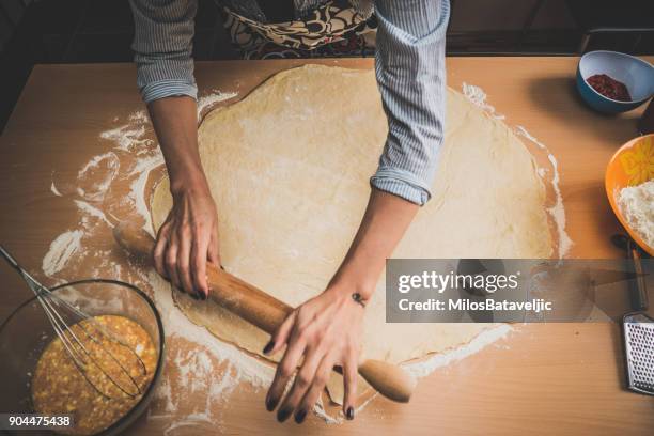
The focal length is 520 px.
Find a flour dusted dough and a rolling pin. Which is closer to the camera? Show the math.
Flour dusted dough: pixel (325, 197), depth ≈ 73.8 cm
Rolling pin: pixel (265, 312), depth ≈ 60.6 cm
Compare the depths: 60.6 < 73.8
Answer: rolling pin
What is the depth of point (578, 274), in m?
0.677
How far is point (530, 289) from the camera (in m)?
0.668
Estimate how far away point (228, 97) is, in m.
0.824
